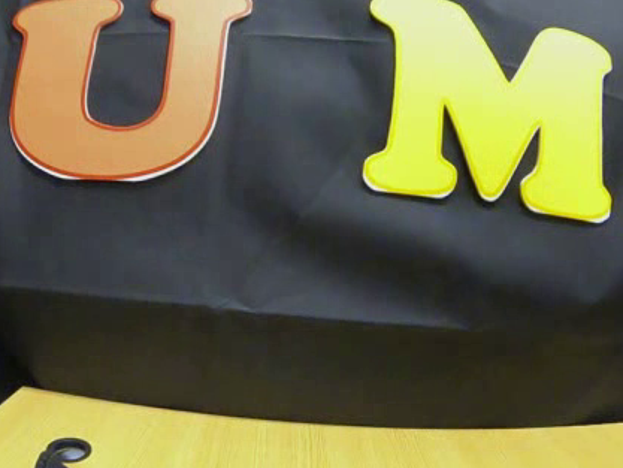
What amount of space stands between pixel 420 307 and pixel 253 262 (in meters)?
0.211

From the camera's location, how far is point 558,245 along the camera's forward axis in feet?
1.873

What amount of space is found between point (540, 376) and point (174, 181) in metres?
0.579

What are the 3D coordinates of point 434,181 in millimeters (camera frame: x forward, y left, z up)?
(555, -146, 73)

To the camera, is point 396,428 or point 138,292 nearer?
point 138,292

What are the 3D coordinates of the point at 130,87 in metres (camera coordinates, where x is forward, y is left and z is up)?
(0.530, 0.210, 0.210)

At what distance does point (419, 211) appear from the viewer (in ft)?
1.822

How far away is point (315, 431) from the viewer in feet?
1.935

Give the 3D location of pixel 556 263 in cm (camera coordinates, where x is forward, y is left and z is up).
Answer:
(57.2, -32.3, -3.2)

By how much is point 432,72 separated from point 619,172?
0.302 metres

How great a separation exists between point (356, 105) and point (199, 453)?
1.639ft

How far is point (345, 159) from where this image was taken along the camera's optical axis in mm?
548

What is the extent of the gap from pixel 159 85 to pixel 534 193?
0.481m

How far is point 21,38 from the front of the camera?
1.719 ft

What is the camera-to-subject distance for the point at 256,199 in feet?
1.783

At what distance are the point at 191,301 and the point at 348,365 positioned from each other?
0.217 metres

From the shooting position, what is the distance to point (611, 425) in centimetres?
66.5

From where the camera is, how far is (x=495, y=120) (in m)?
0.555

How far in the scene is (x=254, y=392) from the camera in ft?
1.935
